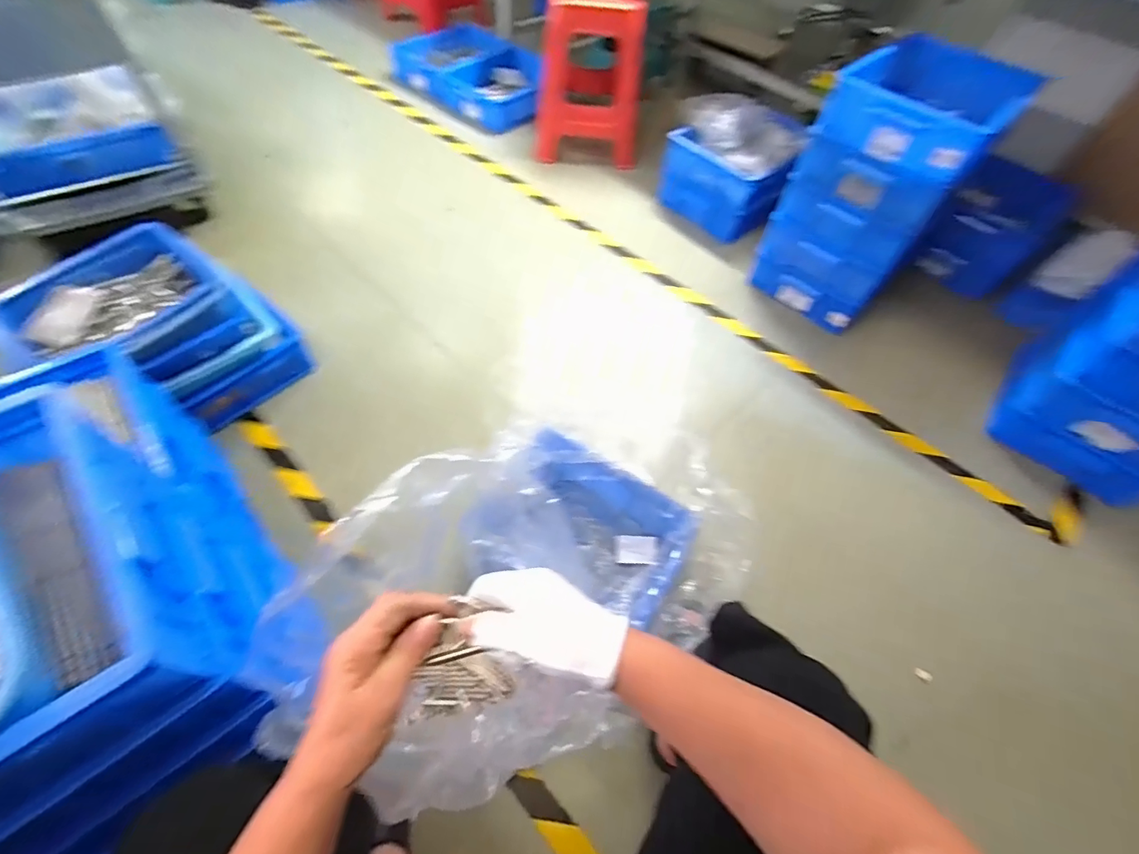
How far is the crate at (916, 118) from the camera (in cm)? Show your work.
Opposite edges: (839, 70), (1000, 138)
True span: about 36.0 cm
Span in pixels = sqrt((1000 - 839)^2 + (138 - 70)^2) = 175 px
Focal length: about 480 px
Distance from the camera = focal length * true span / span in pixels = 480 * 36.0 / 175 = 98.7 cm
